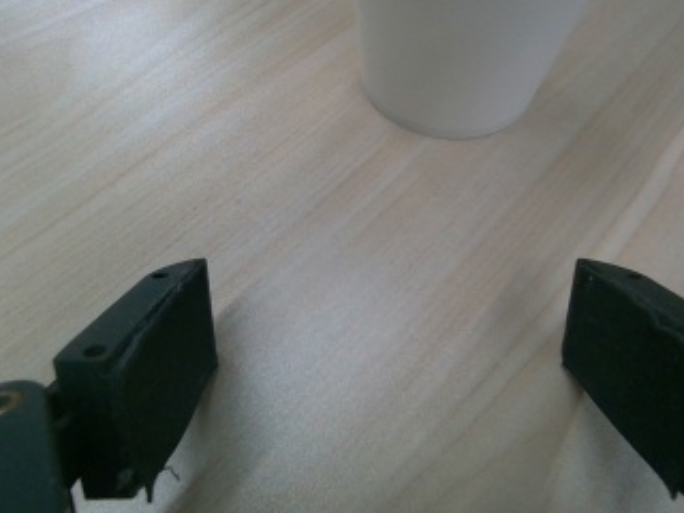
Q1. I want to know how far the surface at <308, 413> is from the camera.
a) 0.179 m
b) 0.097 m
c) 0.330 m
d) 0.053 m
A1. b

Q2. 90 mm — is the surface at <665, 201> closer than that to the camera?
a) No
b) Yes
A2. a

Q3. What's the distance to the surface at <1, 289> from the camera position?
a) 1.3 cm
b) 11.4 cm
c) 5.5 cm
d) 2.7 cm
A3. b

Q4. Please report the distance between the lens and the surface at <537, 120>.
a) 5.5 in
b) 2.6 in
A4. a

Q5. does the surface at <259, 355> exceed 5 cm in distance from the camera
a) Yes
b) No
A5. a

